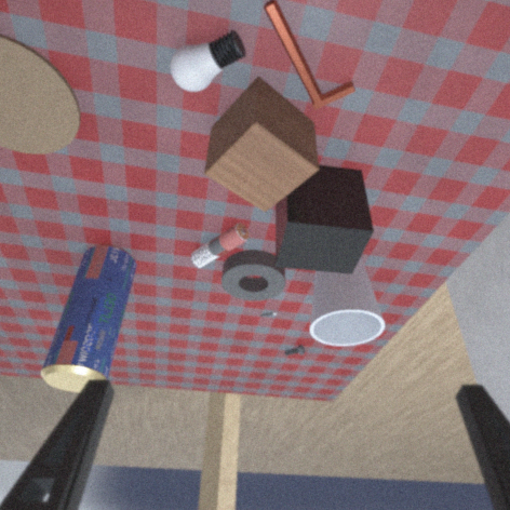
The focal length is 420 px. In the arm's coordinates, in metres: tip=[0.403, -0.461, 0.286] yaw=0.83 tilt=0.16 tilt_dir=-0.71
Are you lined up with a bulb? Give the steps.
Bulb: at (205, 61)
Going straight down, the gripper lands at: (280, 29)
Error right in the image ≈ -0.045 m
Error up in the image ≈ -0.013 m
Image right, in the arm's axes = (cos(yaw), sin(yaw)) = (cos(0.83), sin(0.83)) = (0.675, 0.738)
Image up, in the arm's axes = (-sin(yaw), cos(yaw)) = (-0.738, 0.675)
Move = error right · image right + error up · image up = -0.045 · (0.675, 0.738) + (-0.013) · (-0.738, 0.675) = (-0.021, -0.042) m
Target = tip + move = (0.403, -0.461) + (-0.021, -0.042) = (0.382, -0.503) m
Length of the move = √((-0.021)² + (-0.042)²) = 0.047 m
Lined up (within 0.02 m)? 0.047 ≥ 0.02, so no
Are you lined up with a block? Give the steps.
Block: at (262, 147)
Going straight down, the gripper lands at: (280, 29)
Error right in the image ≈ -0.011 m
Error up in the image ≈ -0.052 m
Image right, in the arm's axes = (cos(yaw), sin(yaw)) = (cos(0.83), sin(0.83)) = (0.675, 0.738)
Image up, in the arm's axes = (-sin(yaw), cos(yaw)) = (-0.738, 0.675)
Move = error right · image right + error up · image up = -0.011 · (0.675, 0.738) + (-0.052) · (-0.738, 0.675) = (0.031, -0.043) m
Target = tip + move = (0.403, -0.461) + (0.031, -0.043) = (0.434, -0.504) m
Length of the move = √(0.031² + (-0.043)²) = 0.053 m
Lined up (within 0.02 m)? 0.053 ≥ 0.02, so no
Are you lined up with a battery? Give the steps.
Battery: at (220, 245)
Going straight down, the gripper lands at: (280, 29)
Error right in the image ≈ -0.050 m
Error up in the image ≈ -0.195 m
Image right, in the arm's axes = (cos(yaw), sin(yaw)) = (cos(0.83), sin(0.83)) = (0.675, 0.738)
Image up, in the arm's axes = (-sin(yaw), cos(yaw)) = (-0.738, 0.675)
Move = error right · image right + error up · image up = -0.050 · (0.675, 0.738) + (-0.195) · (-0.738, 0.675) = (0.110, -0.169) m
Target = tip + move = (0.403, -0.461) + (0.110, -0.169) = (0.513, -0.630) m
Length of the move = √(0.110² + (-0.169)²) = 0.202 m
Lined up (within 0.02 m)? 0.202 ≥ 0.02, so no
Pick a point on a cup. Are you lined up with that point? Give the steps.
Cup: at (345, 299)
Going straight down, the gripper lands at: (280, 29)
Error right in the image ≈ 0.065 m
Error up in the image ≈ -0.212 m
Image right, in the arm's axes = (cos(yaw), sin(yaw)) = (cos(0.83), sin(0.83)) = (0.675, 0.738)
Image up, in the arm's axes = (-sin(yaw), cos(yaw)) = (-0.738, 0.675)
Move = error right · image right + error up · image up = 0.065 · (0.675, 0.738) + (-0.212) · (-0.738, 0.675) = (0.200, -0.095) m
Target = tip + move = (0.403, -0.461) + (0.200, -0.095) = (0.603, -0.556) m
Length of the move = √(0.200² + (-0.095)²) = 0.221 m
Lined up (within 0.02 m)? 0.221 ≥ 0.02, so no
